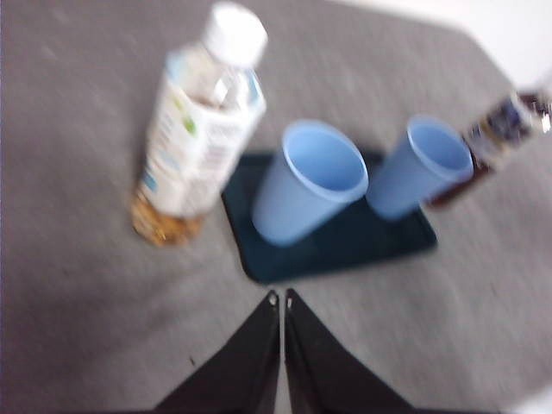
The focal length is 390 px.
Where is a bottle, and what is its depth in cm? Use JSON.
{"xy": [210, 107], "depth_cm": 23.1}
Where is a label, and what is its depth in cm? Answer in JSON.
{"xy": [196, 141], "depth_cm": 24.7}
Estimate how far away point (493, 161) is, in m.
0.480
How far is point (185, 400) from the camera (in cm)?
6.9
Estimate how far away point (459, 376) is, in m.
0.411
